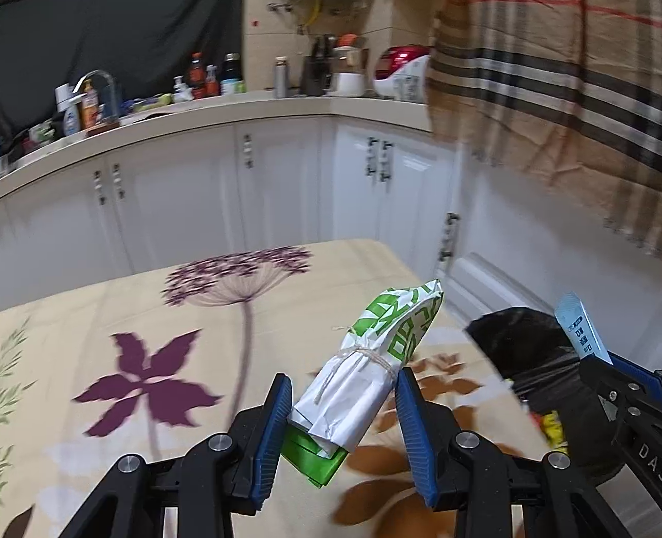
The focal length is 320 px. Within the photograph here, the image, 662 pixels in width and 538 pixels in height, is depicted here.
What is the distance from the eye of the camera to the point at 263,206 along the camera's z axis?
110.7cm

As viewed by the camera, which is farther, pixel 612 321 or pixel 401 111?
pixel 401 111

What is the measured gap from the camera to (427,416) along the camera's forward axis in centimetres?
8.3

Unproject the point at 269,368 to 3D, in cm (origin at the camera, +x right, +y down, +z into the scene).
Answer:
(-4.6, 7.4, 22.5)

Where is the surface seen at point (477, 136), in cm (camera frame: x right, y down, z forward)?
(25.1, -23.9, 47.9)

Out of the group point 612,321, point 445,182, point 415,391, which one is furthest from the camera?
point 445,182

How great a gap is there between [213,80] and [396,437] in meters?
1.636

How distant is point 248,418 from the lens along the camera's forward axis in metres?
0.084

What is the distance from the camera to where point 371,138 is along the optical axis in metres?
0.841

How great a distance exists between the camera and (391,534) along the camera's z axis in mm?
121

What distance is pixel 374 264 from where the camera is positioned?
349 mm

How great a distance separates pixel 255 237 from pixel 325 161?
376 mm

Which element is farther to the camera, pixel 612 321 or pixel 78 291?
pixel 612 321

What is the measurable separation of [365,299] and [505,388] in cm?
15.0

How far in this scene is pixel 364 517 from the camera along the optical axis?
13.1cm

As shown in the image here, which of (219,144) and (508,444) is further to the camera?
(219,144)

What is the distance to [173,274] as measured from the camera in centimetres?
33.7

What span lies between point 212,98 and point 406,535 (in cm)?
163.5

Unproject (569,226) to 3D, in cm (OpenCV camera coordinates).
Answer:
(38.1, -8.0, 40.2)

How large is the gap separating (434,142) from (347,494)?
0.693m

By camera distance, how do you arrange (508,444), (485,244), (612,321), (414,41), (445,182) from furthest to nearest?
(414,41), (445,182), (485,244), (612,321), (508,444)

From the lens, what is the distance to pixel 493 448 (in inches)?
2.51

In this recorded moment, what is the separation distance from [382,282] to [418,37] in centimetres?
139.0
